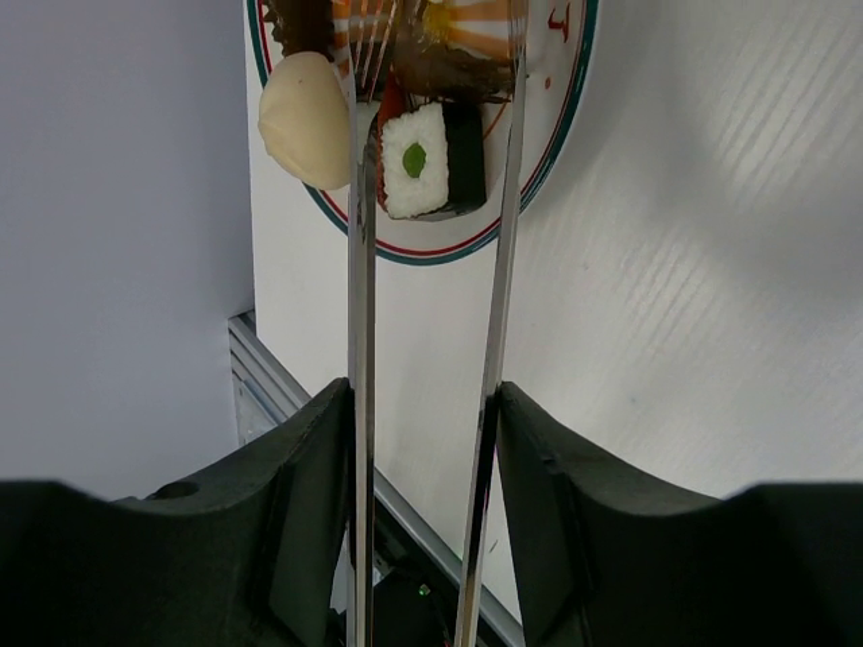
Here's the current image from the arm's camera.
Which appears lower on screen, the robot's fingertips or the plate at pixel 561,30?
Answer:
the robot's fingertips
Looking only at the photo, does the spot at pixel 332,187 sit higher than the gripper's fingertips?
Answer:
yes
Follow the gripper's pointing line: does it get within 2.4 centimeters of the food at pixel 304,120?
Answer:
no
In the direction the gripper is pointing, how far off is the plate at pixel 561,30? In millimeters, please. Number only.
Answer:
96
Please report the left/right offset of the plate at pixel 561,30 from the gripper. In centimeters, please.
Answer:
right 4.2
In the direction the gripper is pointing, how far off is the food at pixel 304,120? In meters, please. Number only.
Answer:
0.126
